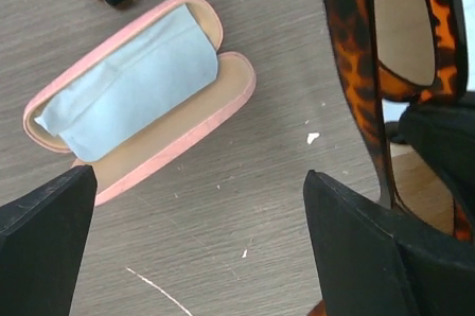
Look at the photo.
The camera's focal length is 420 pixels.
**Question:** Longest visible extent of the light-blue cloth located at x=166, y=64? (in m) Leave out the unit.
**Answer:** 0.135

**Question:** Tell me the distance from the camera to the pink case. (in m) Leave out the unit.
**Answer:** 0.290

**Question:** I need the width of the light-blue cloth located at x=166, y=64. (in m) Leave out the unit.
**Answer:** 0.060

